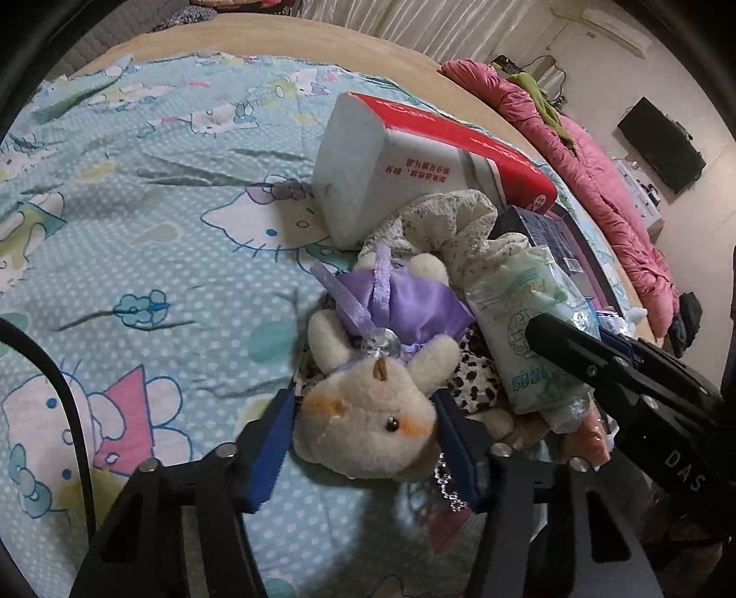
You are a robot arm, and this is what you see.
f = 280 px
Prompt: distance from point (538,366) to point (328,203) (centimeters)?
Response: Approximately 15.0cm.

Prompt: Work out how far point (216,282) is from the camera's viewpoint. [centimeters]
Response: Approximately 12.2cm.

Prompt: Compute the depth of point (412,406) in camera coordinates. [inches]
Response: Approximately 3.7in.

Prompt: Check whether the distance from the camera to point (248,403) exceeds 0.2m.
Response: No.

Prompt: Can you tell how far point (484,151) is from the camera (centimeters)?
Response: Approximately 13.9cm.

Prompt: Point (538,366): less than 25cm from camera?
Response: Yes.

